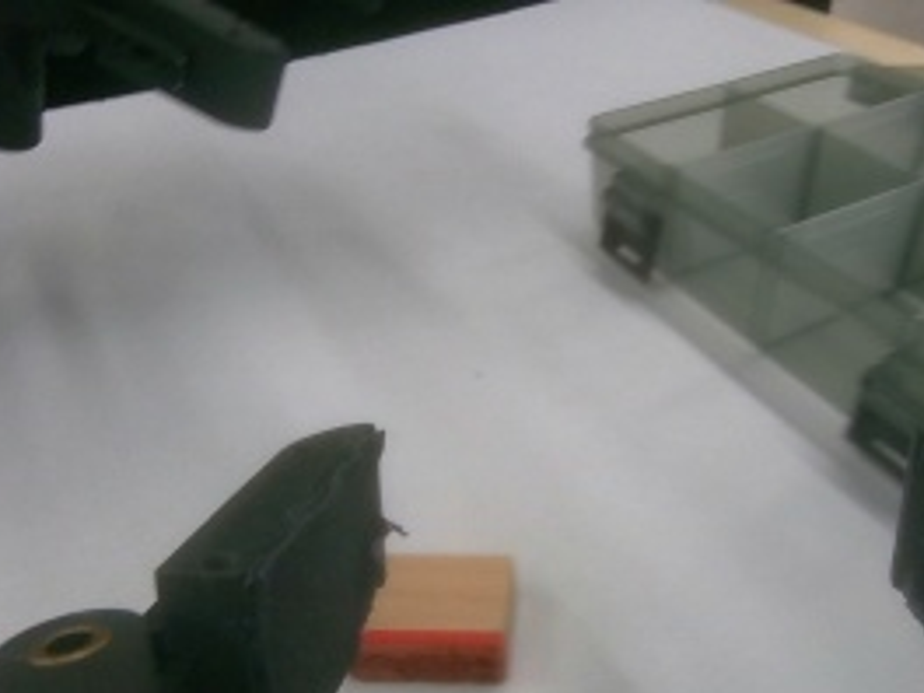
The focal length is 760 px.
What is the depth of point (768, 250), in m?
0.212
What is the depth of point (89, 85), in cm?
41.8
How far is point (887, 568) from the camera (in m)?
0.184
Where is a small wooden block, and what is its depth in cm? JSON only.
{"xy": [435, 628], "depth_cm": 15.6}
